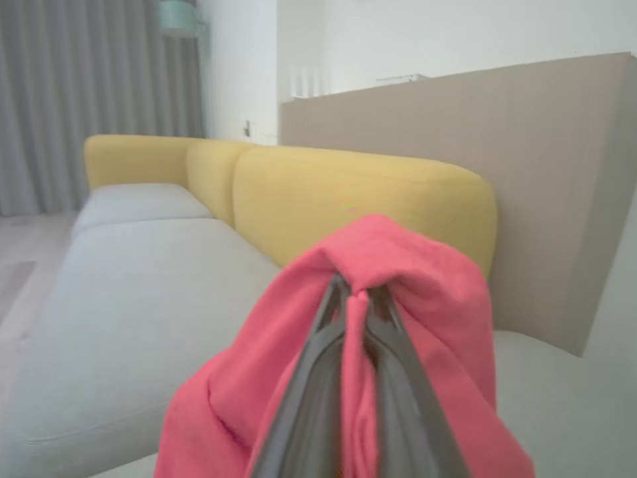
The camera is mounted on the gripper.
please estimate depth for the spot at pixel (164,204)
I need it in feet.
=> The spot at pixel (164,204) is at a depth of 5.8 feet.
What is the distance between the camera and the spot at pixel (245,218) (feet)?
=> The range from the camera to the spot at pixel (245,218) is 4.5 feet.
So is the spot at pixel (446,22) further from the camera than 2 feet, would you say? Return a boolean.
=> true
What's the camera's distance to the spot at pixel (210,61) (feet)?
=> In this image, the depth of the spot at pixel (210,61) is roughly 9.5 feet.
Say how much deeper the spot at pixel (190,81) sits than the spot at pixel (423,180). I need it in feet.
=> Measured from the camera, the spot at pixel (190,81) sits behind the spot at pixel (423,180) by 9.0 feet.
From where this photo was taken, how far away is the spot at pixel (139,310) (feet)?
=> The camera is separated from the spot at pixel (139,310) by 2.2 feet.
